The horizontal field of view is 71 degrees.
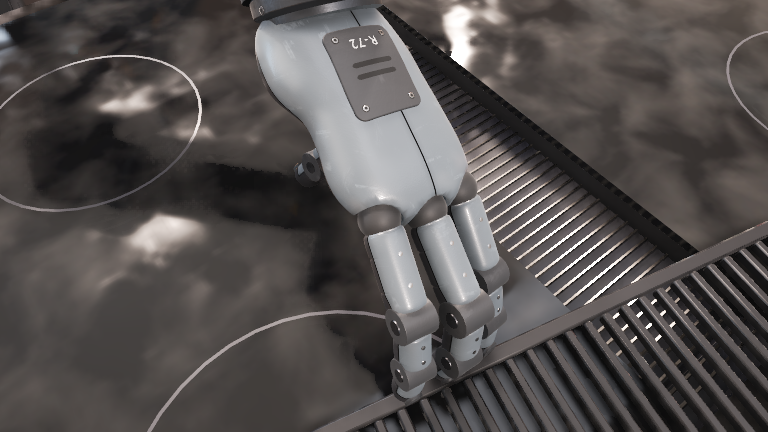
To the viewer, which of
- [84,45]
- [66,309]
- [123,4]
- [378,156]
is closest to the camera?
[378,156]

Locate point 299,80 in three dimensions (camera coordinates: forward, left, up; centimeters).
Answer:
(21.6, 3.4, 5.5)

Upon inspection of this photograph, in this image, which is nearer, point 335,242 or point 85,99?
point 335,242

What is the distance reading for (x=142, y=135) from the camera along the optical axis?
38.2 cm

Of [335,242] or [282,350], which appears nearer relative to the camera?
[282,350]

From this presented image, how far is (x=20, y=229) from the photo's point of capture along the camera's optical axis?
1.105ft

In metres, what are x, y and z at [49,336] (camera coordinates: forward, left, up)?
(0.296, 0.185, -0.067)

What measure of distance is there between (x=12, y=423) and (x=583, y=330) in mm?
301

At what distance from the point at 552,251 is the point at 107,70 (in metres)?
0.364

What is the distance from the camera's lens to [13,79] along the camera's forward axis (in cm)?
41.7

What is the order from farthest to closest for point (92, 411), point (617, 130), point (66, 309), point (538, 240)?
point (617, 130), point (538, 240), point (66, 309), point (92, 411)

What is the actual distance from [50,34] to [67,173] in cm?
16.5

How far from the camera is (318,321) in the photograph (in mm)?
300

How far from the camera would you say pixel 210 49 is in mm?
437

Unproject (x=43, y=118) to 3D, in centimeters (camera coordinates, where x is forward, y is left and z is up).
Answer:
(39.3, 25.0, 7.2)

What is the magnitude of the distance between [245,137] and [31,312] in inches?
6.65

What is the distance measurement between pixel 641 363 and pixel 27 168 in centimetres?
40.3

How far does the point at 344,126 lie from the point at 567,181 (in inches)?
8.73

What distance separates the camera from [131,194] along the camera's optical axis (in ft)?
1.155

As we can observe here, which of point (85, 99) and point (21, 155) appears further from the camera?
point (85, 99)

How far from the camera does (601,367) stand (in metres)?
0.284

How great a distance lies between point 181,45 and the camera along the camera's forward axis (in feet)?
1.444

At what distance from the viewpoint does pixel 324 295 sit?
1.015ft
